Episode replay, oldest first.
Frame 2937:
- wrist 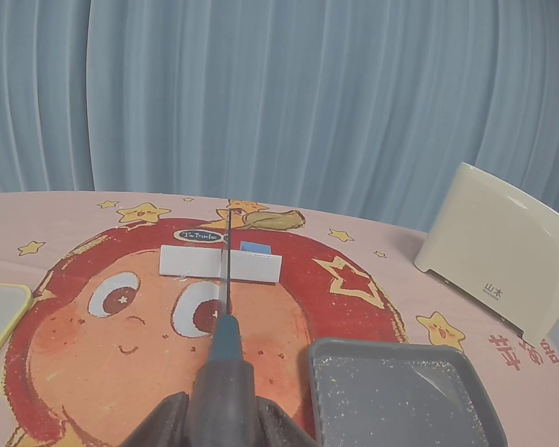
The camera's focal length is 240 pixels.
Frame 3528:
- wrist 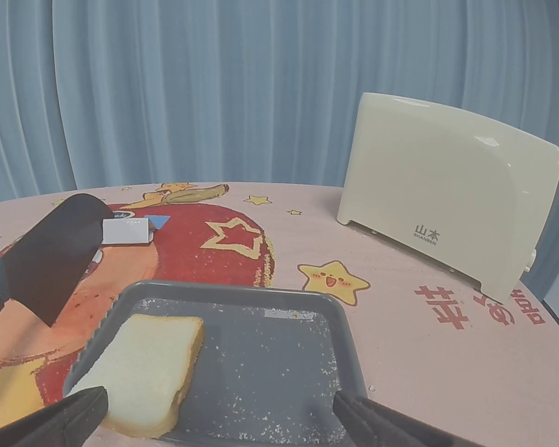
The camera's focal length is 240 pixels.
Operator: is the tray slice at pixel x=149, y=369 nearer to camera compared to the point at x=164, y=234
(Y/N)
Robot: Y
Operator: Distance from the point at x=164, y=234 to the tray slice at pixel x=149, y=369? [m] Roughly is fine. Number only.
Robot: 0.19
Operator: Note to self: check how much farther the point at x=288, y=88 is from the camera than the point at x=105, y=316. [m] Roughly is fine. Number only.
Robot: 0.72
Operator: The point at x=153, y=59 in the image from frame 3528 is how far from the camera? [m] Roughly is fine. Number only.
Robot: 0.73
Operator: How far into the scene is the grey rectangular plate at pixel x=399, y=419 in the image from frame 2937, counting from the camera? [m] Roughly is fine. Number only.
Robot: 0.12
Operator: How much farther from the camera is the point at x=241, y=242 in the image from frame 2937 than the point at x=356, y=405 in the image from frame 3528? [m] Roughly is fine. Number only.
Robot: 0.22
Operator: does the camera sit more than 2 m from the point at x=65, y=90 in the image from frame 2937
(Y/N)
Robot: N
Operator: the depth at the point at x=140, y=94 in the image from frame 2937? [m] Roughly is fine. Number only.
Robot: 0.74
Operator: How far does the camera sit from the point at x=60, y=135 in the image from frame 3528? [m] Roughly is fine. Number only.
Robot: 0.74
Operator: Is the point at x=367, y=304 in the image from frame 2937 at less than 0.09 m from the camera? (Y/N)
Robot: N
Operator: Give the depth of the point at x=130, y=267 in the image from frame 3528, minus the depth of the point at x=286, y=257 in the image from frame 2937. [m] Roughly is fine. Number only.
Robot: -0.10
